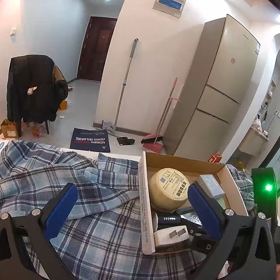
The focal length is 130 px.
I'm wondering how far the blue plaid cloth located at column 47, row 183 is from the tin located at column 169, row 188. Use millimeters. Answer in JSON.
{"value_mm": 187}
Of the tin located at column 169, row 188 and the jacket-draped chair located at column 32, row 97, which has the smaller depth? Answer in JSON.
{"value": "tin"}
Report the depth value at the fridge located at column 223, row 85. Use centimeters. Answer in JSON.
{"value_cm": 98.2}
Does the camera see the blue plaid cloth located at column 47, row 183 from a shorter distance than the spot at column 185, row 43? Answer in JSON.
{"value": true}
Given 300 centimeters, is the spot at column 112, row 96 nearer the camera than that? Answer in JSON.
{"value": true}
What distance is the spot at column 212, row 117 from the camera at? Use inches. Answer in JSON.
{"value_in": 46.0}
